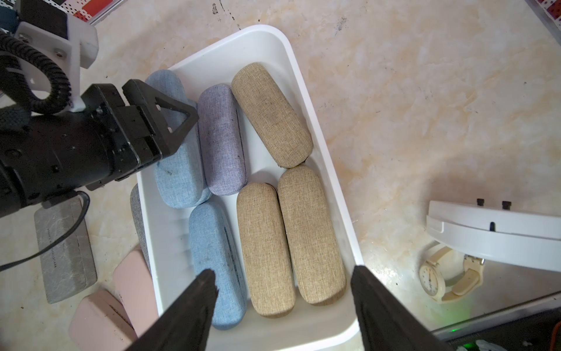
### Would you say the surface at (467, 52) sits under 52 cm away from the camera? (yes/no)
Yes.

